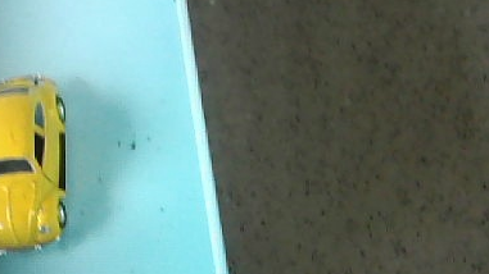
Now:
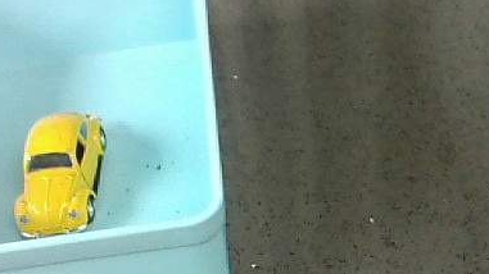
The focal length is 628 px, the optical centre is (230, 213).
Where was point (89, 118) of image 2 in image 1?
[40, 85]
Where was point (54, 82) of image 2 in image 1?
out of view
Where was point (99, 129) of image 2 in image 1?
[55, 100]
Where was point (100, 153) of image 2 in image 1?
[61, 129]
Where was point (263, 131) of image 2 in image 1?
[251, 87]
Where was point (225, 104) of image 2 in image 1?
[203, 44]
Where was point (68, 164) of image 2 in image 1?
[28, 169]
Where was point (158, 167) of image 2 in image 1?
[132, 145]
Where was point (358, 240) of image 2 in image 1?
[366, 245]
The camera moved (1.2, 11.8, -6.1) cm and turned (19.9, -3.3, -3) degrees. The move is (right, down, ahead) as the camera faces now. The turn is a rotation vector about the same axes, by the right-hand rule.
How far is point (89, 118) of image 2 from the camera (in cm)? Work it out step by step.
Same point in image 1: (40, 85)
Lens distortion: small
Corrected for the turn = (40, 85) rotated by (-19.9, 3.3, 3) degrees = (82, 297)
Shift in y = 297 − 118 = 179 px
Pixels from centre = 297 − 213 = 84 px
Depth = (focal length × move down − pixels from centre × move ahead) ÷ shift = (628 × 11.8 − 84 × (-6.1)) ÷ 179 = (7410.4 − (-512.4)) ÷ 179 = 7922.8 ÷ 179 = 44.3 cm
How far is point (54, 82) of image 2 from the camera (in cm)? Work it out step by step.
Same point in image 1: out of view, so can't triangulate
Depth by eye ≈ 52.0 cm
